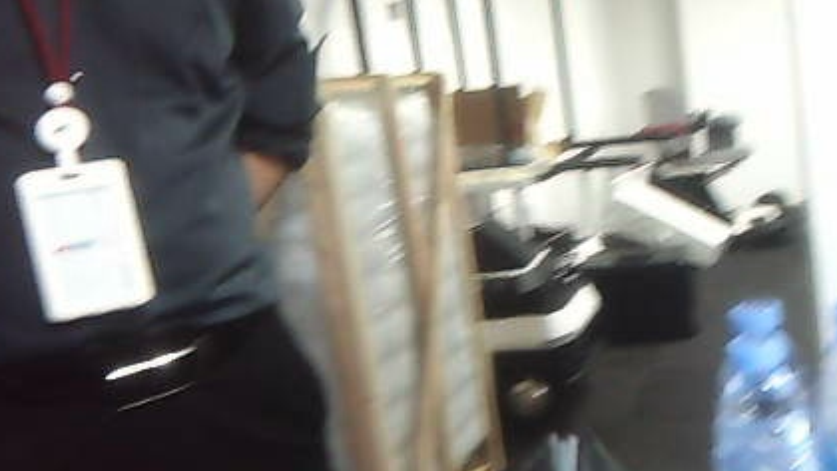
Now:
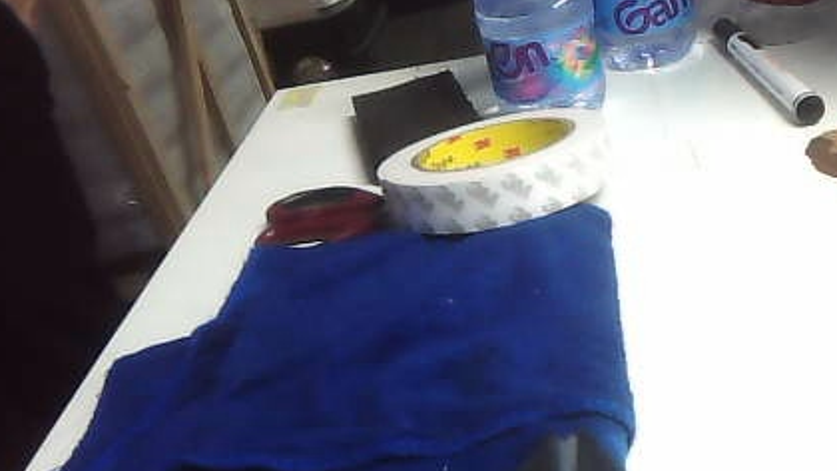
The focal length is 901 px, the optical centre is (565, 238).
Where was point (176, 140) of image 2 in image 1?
[401, 450]
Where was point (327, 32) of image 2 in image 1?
[548, 362]
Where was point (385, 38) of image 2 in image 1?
[595, 371]
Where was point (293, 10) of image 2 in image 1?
[521, 339]
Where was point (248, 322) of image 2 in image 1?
out of view
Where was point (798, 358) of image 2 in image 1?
out of view
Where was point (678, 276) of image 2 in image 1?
out of view
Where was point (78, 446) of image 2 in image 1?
out of view
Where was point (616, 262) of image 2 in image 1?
out of view
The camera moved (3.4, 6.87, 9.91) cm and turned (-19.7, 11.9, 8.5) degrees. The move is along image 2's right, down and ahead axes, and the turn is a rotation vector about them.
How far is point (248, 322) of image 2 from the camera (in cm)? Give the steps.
In image 1: out of view, so can't triangulate
Estimated depth ≈ 40.3 cm
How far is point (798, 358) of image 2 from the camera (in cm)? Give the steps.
In image 1: out of view, so can't triangulate
Estimated depth ≈ 34.1 cm
